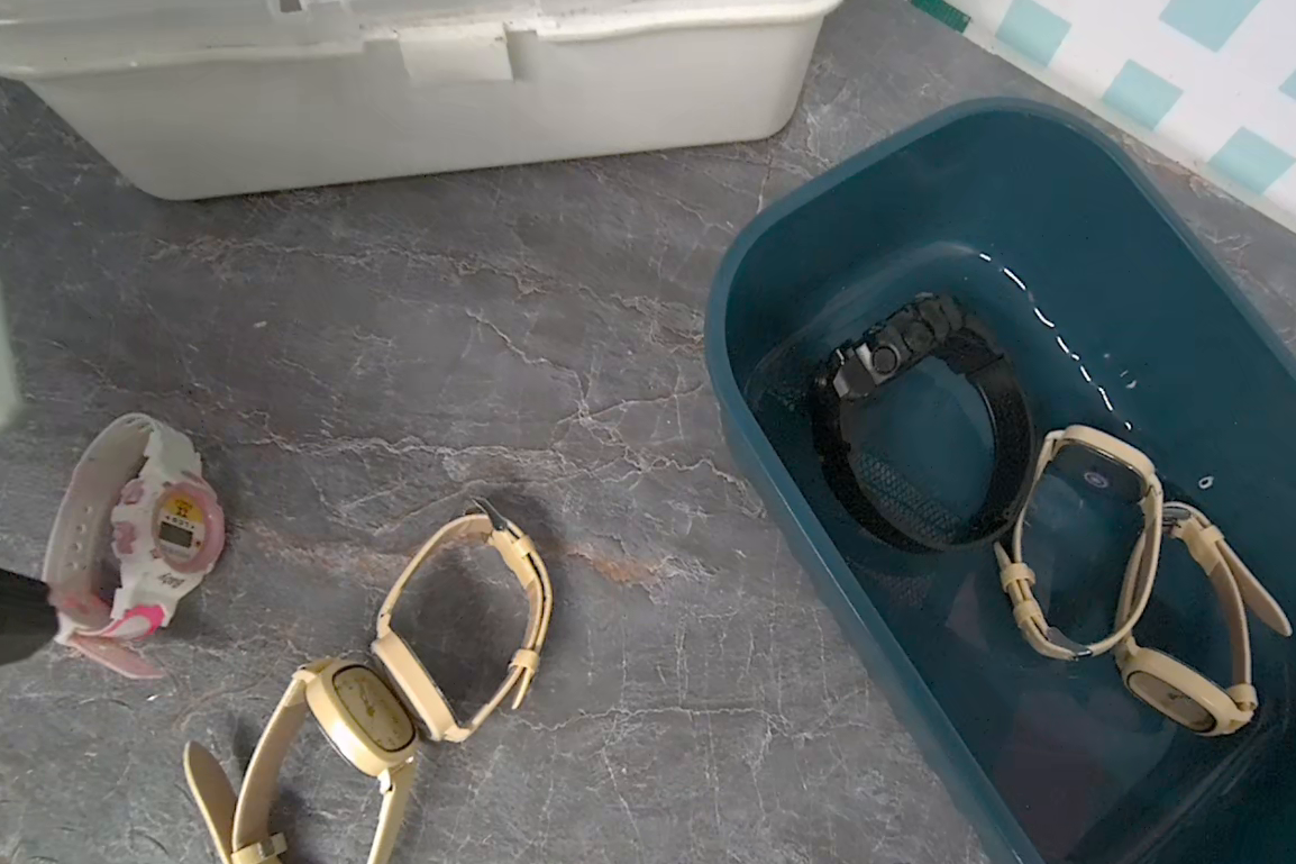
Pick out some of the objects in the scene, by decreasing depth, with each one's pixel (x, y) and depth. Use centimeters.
beige watch: [1016, 580], 26.2 cm
beige watch: [1183, 694], 25.1 cm
black watch: [931, 325], 24.8 cm
white and pink watch: [138, 489], 22.5 cm

